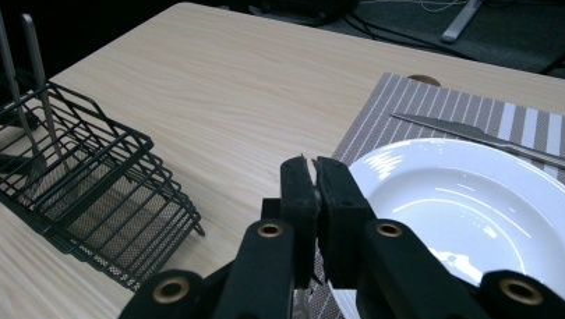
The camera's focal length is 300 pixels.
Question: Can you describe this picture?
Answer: A black gripper is held over a light wooden table with a white plate and a knife on a striped placemat to the right and a black wire basket holding utensils to the left.

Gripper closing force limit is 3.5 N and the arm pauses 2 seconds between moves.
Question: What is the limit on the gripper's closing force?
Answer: 3.5 N

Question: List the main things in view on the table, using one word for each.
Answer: Plate, knife, placemat, basket

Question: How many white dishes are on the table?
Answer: Just one

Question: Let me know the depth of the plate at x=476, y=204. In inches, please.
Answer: 10.8 in

